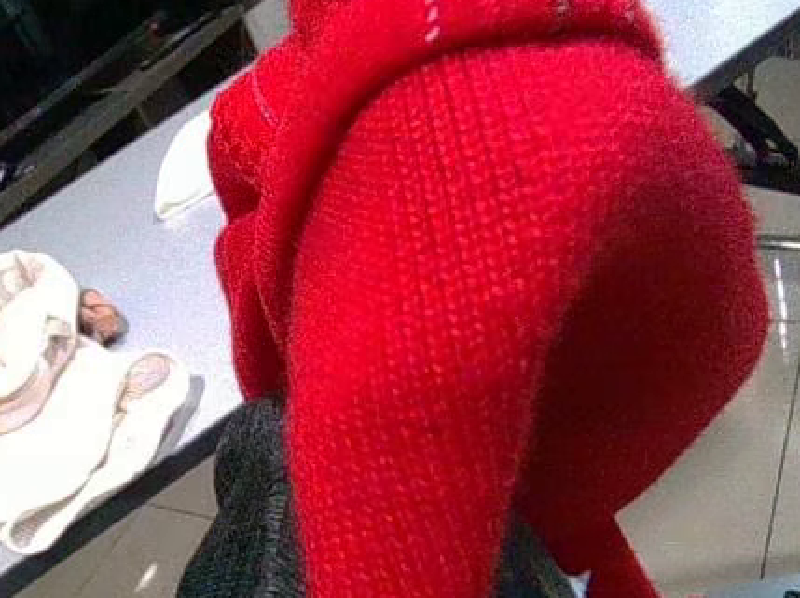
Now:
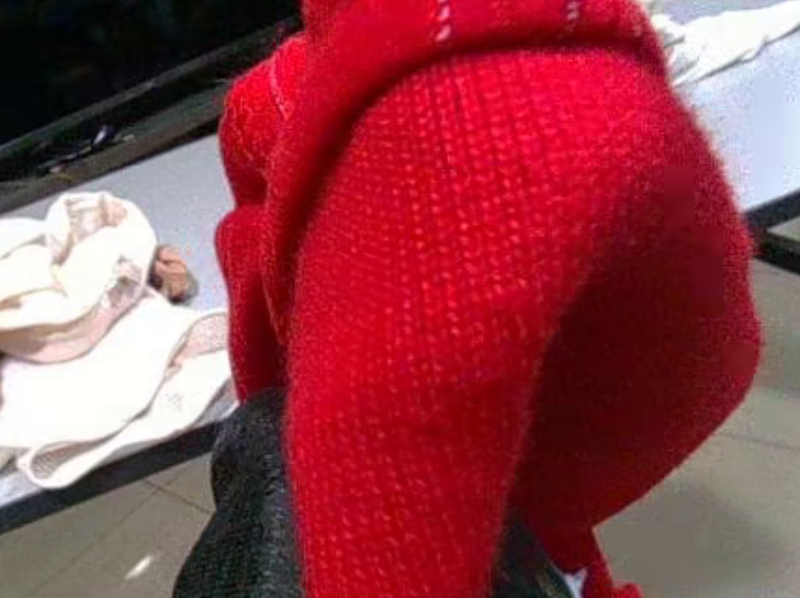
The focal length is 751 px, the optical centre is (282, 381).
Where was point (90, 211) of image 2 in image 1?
[8, 271]
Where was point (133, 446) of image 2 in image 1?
[99, 497]
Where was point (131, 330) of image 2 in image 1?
[73, 383]
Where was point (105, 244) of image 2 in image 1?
[29, 306]
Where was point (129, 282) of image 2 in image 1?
[60, 338]
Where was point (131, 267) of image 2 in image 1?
[59, 323]
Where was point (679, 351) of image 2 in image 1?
on the gripper
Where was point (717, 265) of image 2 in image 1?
on the gripper
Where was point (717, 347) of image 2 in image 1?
on the gripper
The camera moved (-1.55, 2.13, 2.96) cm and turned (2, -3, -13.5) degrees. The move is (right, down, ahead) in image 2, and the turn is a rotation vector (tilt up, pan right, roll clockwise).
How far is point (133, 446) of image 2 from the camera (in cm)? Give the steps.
Same point in image 1: (99, 497)
Lens distortion: small
With the camera's turn undone = (99, 497) rotated by (-2, 3, 13.5) degrees = (114, 481)
Shift in y = 481 - 446 = 35 px
Pixels from centre = 481 - 381 = 100 px
Depth = (focal length * move down - pixels from centre * move ahead) / shift = (751 * 2.13 - 100 * 2.96) / 35 = (1599.63 - 296) / 35 = 1303.63 / 35 = 37.2 cm
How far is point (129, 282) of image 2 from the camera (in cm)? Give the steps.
Same point in image 1: (60, 338)
Lens distortion: small
With the camera's turn undone = (60, 338) rotated by (-2, 3, 13.5) degrees = (115, 319)
Shift in y = 319 - 282 = 37 px
Pixels from centre = 319 - 381 = -62 px
Depth = (focal length * move down - pixels from centre * move ahead) / shift = (751 * 2.13 - (-62) * 2.96) / 37 = (1599.63 - (-183.52)) / 37 = 1783.15 / 37 = 48.2 cm
